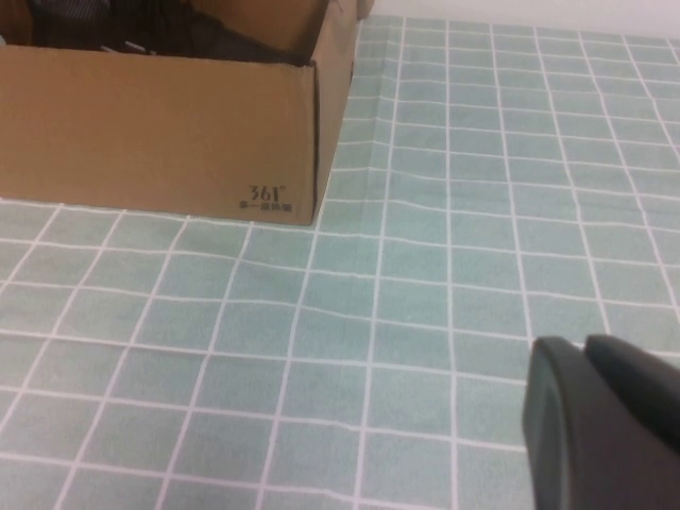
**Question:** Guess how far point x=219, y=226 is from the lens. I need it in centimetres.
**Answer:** Roughly 45.2 cm.

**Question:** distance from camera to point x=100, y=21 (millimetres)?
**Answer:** Roughly 539 mm.

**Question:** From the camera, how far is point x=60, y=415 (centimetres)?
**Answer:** Roughly 33.5 cm.

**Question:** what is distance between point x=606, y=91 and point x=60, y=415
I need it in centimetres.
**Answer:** Roughly 51.7 cm.

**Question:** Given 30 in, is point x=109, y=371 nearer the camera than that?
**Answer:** Yep.

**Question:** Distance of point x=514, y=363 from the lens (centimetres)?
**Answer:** Roughly 37.0 cm.

